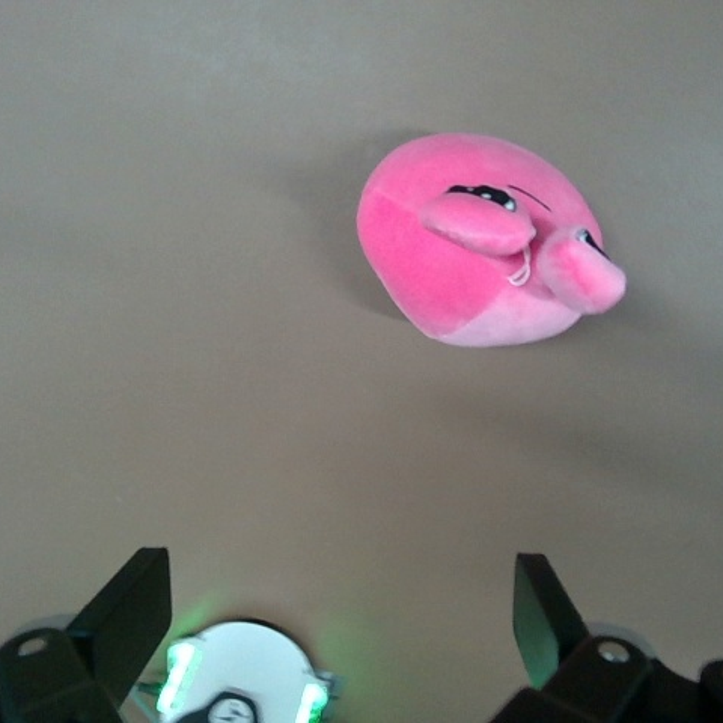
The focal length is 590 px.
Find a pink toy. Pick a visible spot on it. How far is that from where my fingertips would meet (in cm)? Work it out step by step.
Where the fingertips would meet: pixel (342, 588), depth ≈ 16.4 cm
Pink toy: pixel (484, 244), depth ≈ 31.0 cm
Forward = object depth - fingertip depth = 31.0 - 16.4 = 14.6 cm
Right of the fingertips ≈ 6.6 cm
Down from the fingertips ≈ -12.8 cm
Distance = √(forward² + right² + down²) = √(14.6² + 6.6² + (-12.8)²) = 20.5 cm
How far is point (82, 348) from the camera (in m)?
0.555
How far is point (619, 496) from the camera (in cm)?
55.3
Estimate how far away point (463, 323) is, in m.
0.385
